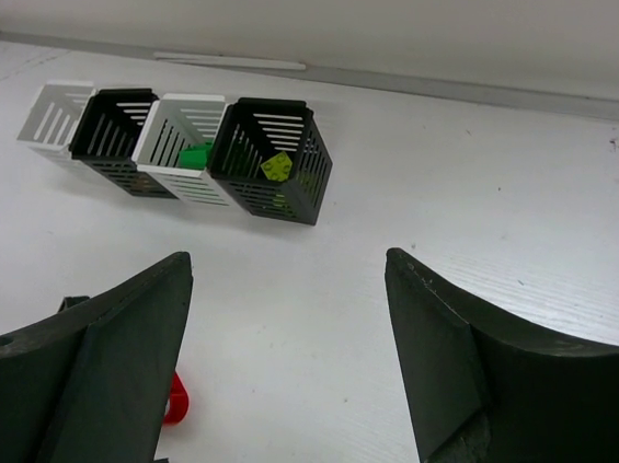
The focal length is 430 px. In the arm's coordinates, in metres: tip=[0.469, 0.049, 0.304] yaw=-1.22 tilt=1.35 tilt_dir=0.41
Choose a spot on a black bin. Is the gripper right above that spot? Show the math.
Black bin: at (261, 128)
Spot straight below the gripper: (373, 358)
Gap right in the image ~ -0.088 m
Gap up in the image ~ 0.215 m
Image right, in the arm's axes = (cos(yaw), sin(yaw)) = (cos(-1.22), sin(-1.22)) = (0.344, -0.939)
Image up, in the arm's axes = (-sin(yaw), cos(yaw)) = (0.939, 0.344)
Move = gap right * image right + gap up * image up = -0.088 * (0.344, -0.939) + 0.215 * (0.939, 0.344) = (0.172, 0.157) m
New position = tip + move = (0.469, 0.049) + (0.172, 0.157) = (0.641, 0.206) m
Distance to move = sqrt(0.172**2 + 0.157**2) = 0.233 m
Lined up (within 0.02 m)? 0.233 >= 0.02, so no
